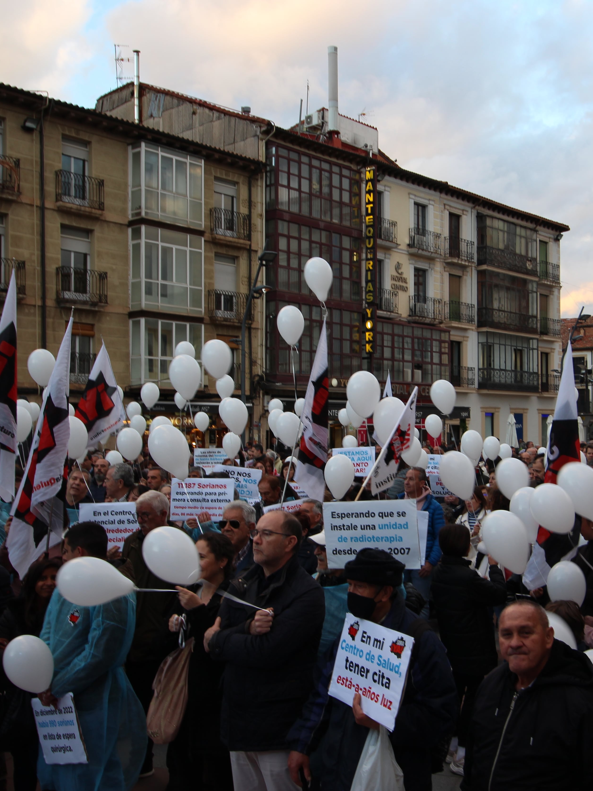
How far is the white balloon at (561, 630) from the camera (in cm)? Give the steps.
Endpoints: (546, 612), (576, 649)
True size ~ 21.5 cm
Size in the image = sqrt((576 - 546)**2 + (649 - 612)**2) = 48 px
Focal length ~ 820 px
Distance = focal length * true size / size in the image = 820 * 21.5 / 48 = 367.3 cm
